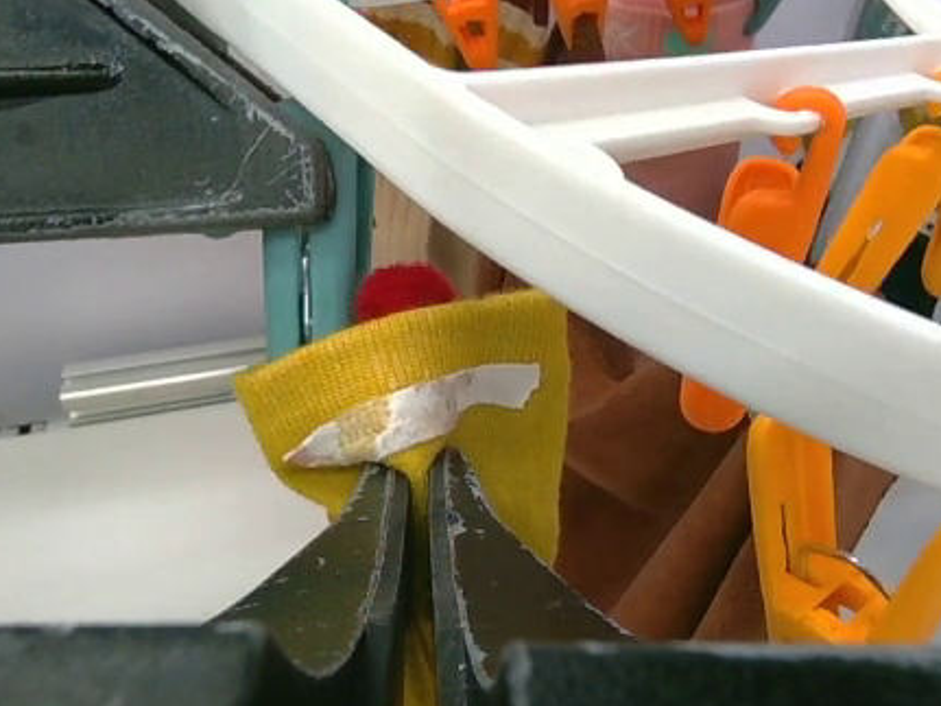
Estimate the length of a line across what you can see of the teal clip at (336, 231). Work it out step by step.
Real size ≈ 1.4 cm
Edge pixels: (283, 229), (370, 233)
Size in pixels = √((370 − 283)² + (233 − 229)²) = 87 px
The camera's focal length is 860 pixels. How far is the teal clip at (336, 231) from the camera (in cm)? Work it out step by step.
Depth = focal length × real size ÷ size in pixels = 860 × 1.4 ÷ 87 = 13.8 cm
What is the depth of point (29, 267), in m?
0.58
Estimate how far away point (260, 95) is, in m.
0.13
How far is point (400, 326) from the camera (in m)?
0.12
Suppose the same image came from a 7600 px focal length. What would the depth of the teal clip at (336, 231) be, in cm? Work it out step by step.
Depth = focal length × real size ÷ size in pixels = 7600 × 1.4 ÷ 87 = 122.3 cm
